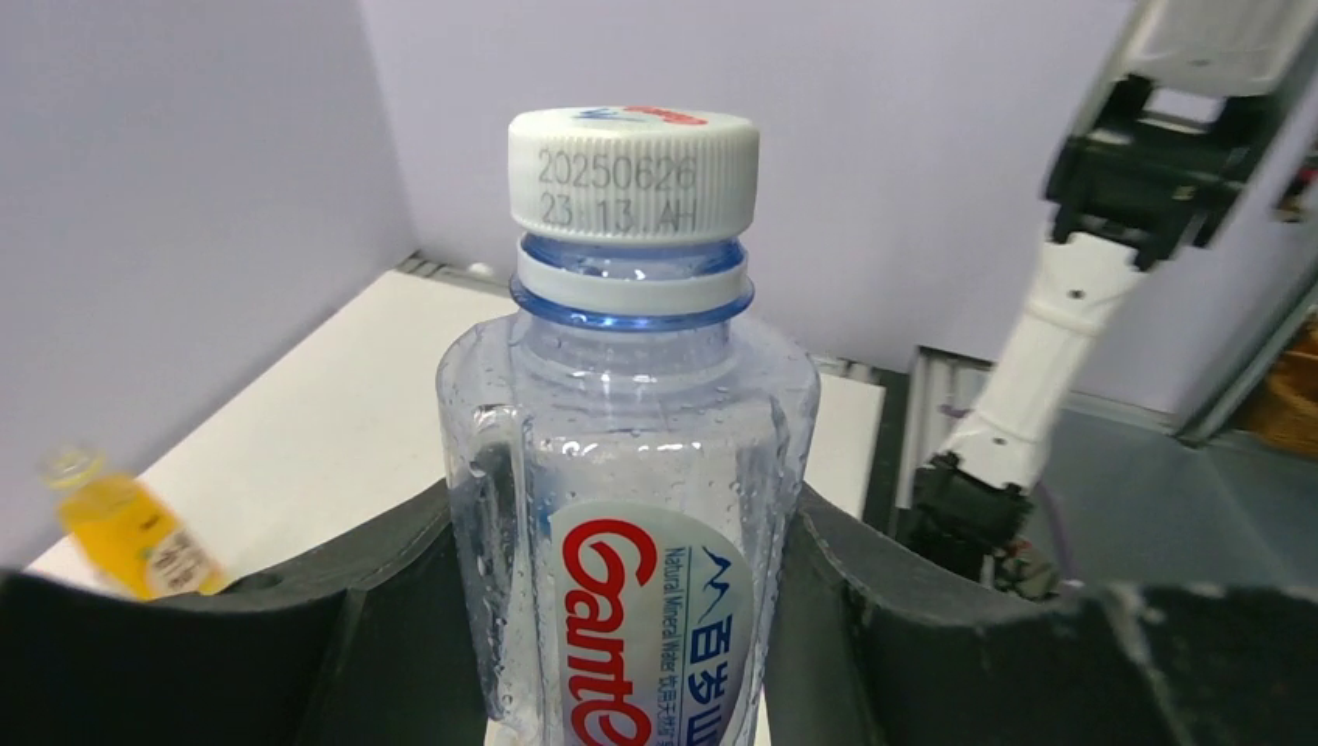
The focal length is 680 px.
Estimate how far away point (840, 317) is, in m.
0.848
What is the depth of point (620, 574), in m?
0.080
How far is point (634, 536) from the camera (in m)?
0.078
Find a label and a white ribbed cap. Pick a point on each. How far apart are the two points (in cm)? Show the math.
Label: at (652, 574), depth: about 8.0 cm
White ribbed cap: at (628, 174), depth: about 7.2 cm
Difference in the image plane: about 4.5 cm
Depth difference = 8.0 - 7.2 = 0.8 cm
Straight-line distance = sqrt(difference in the image plane^2 + depth difference^2) = sqrt(4.5^2 + 0.8^2) = 4.6 cm
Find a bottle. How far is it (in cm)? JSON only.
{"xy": [139, 547], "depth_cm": 45.4}
